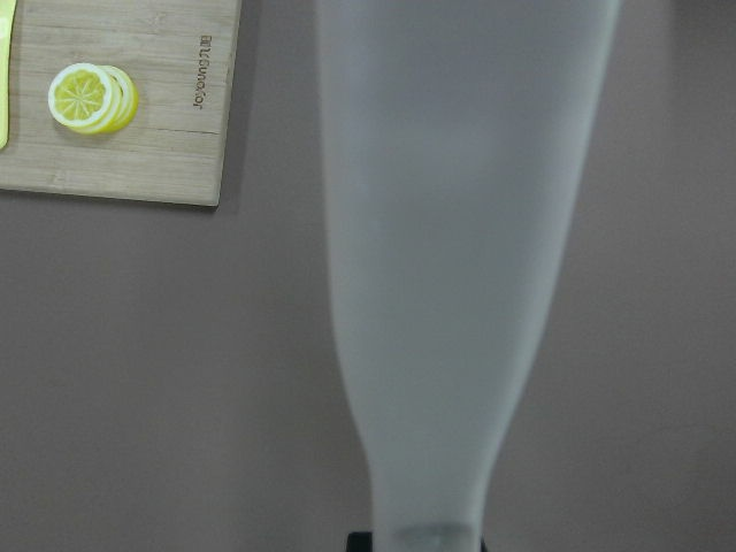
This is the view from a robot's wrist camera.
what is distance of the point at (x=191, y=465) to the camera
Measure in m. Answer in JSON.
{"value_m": 0.472}
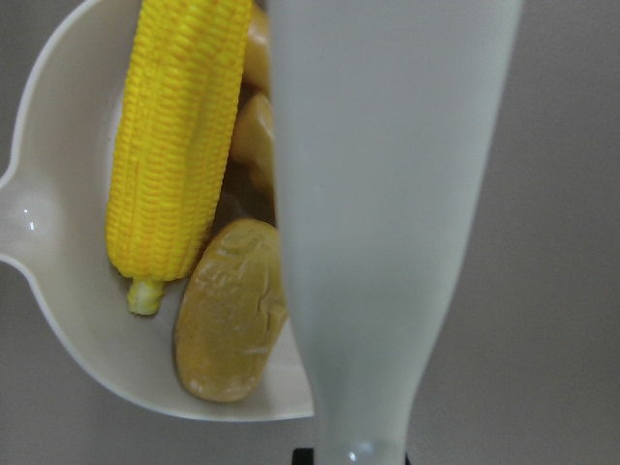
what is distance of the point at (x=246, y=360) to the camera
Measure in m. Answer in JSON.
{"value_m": 0.244}
